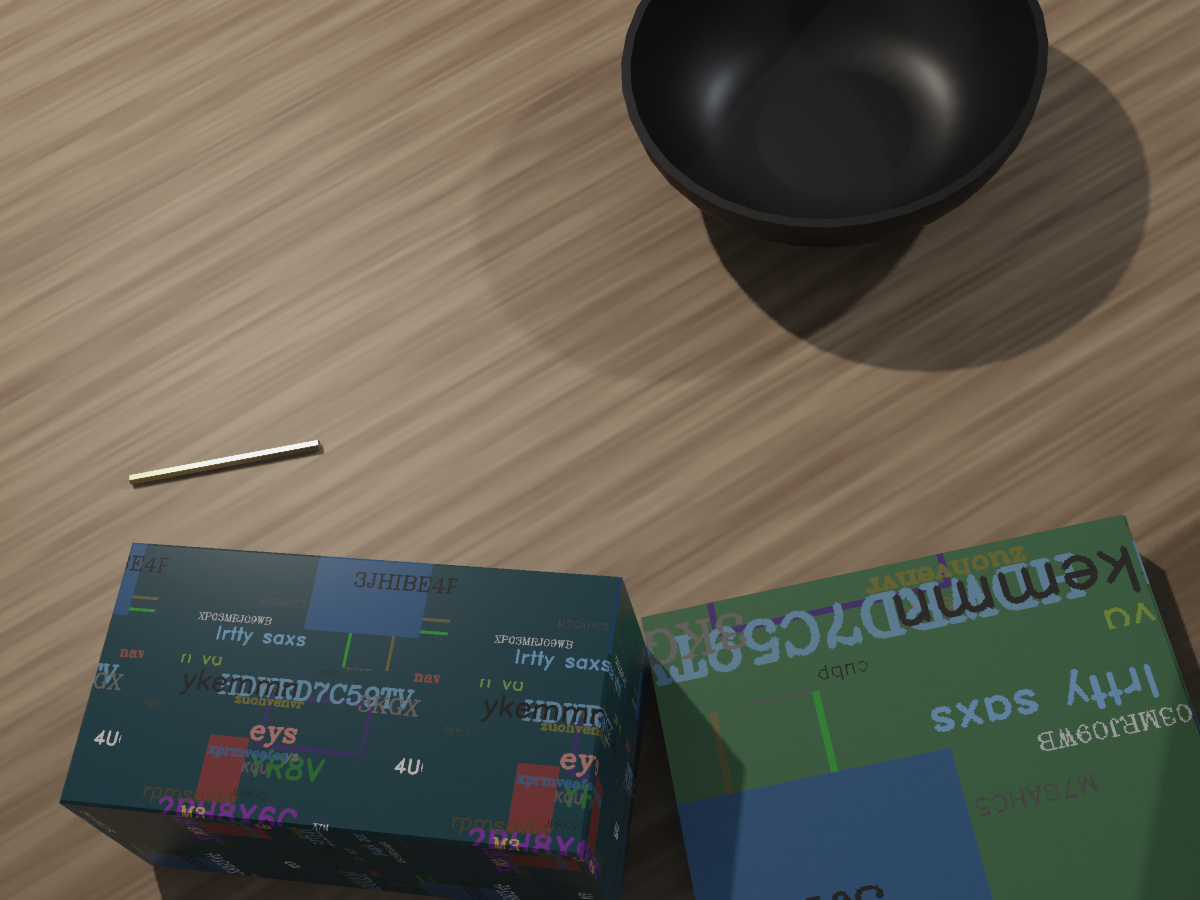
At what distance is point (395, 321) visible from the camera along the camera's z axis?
578 millimetres

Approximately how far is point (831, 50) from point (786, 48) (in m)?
0.015

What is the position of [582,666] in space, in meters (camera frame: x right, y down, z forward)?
(-0.004, 0.055, 0.441)

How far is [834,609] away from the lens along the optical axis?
19.28 inches

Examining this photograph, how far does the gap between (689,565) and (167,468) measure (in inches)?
6.82

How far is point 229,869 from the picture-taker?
1.611ft

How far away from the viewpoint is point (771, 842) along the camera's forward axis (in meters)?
0.462

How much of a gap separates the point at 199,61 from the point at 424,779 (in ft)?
1.071

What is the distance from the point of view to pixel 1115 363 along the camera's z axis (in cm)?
53.1

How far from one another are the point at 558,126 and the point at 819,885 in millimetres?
281

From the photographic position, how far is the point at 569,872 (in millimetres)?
436

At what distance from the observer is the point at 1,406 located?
1.921ft

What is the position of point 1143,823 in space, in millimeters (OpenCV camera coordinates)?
(141, 97, 450)

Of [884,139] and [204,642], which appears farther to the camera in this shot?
[884,139]

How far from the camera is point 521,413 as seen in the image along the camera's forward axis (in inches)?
21.81

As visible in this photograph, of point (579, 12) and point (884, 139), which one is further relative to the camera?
point (579, 12)

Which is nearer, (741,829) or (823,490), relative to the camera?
(741,829)
